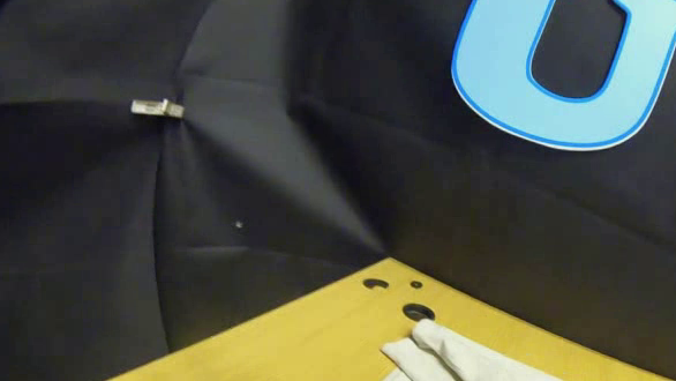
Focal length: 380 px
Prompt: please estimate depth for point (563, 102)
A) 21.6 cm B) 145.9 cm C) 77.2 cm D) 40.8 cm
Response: D

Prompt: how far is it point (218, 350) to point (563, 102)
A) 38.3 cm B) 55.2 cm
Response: B

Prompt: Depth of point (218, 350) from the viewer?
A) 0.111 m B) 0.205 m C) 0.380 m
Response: C

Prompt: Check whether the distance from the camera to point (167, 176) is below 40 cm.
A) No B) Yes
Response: A

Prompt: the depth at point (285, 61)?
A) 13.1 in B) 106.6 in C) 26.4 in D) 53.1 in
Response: C

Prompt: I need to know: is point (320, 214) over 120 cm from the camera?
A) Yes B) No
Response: B

